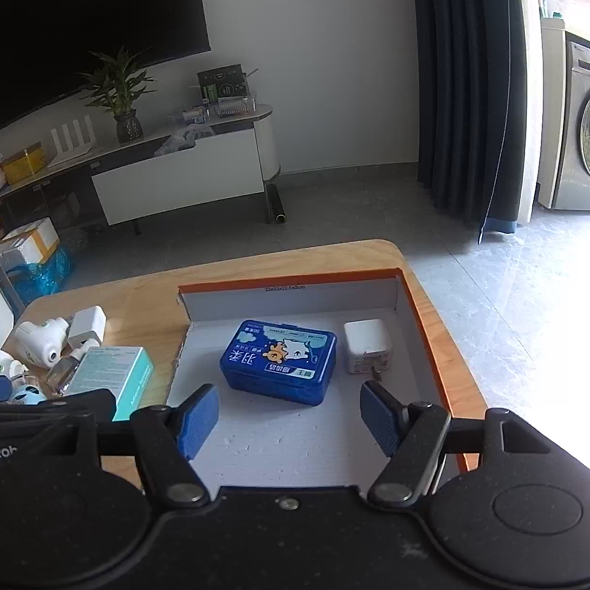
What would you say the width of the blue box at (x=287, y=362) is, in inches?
approx. 2.4 in
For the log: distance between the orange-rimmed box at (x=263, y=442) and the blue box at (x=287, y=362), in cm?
approx. 6.4 cm
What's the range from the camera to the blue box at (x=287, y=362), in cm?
approx. 27.2 cm
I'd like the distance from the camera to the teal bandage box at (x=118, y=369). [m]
approx. 0.289 m
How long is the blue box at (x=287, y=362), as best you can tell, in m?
approx. 0.088 m
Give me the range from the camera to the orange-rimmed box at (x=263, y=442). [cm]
approx. 25.4 cm
